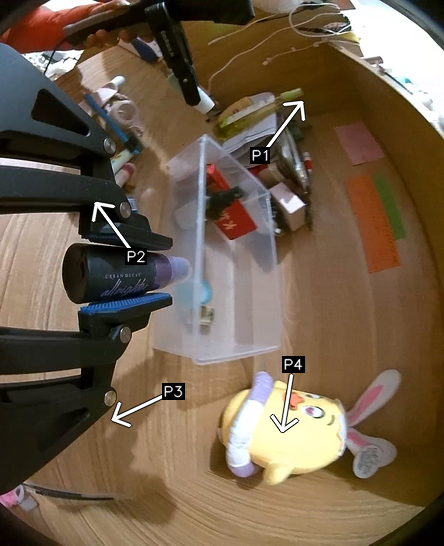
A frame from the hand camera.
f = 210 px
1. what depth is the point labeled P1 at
40.7 centimetres
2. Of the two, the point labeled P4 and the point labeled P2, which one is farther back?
The point labeled P4
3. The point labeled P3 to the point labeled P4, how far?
18.5 centimetres
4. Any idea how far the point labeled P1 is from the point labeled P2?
61.9 centimetres
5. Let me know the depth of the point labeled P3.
14.9 centimetres
